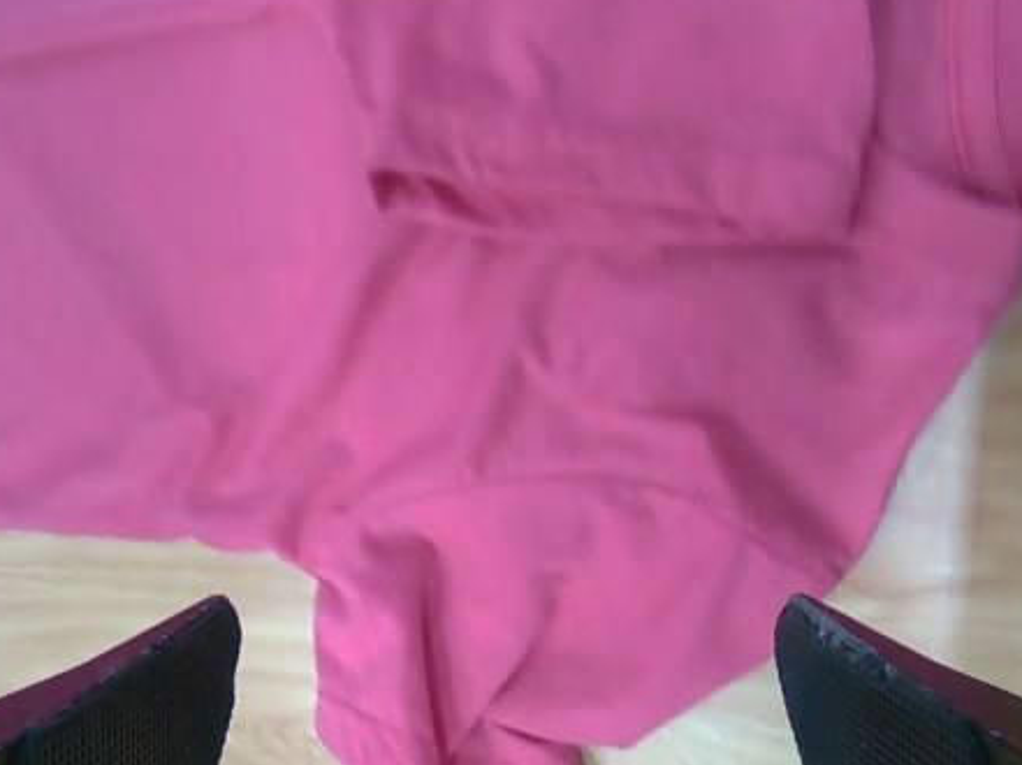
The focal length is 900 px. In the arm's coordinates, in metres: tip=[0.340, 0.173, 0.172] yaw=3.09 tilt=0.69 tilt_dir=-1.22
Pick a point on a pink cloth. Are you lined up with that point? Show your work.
Pink cloth: pixel (538, 290)
Spot straight below the gripper: (662, 459)
Gap right in the image ≈ -0.042 m
Gap up in the image ≈ 0.053 m
Image right, in the arm's axes = (cos(yaw), sin(yaw)) = (cos(3.09), sin(3.09)) = (-0.999, 0.052)
Image up, in the arm's axes = (-sin(yaw), cos(yaw)) = (-0.052, -0.999)
Move = gap right · image right + gap up · image up = -0.042 · (-0.999, 0.052) + 0.053 · (-0.052, -0.999) = (0.039, -0.055) m
Target = tip + move = (0.340, 0.173) + (0.039, -0.055) = (0.379, 0.118) m
Distance to move = √(0.039² + (-0.055)²) = 0.067 m
Lined up (within 0.02 m)? 0.067 ≥ 0.02, so no
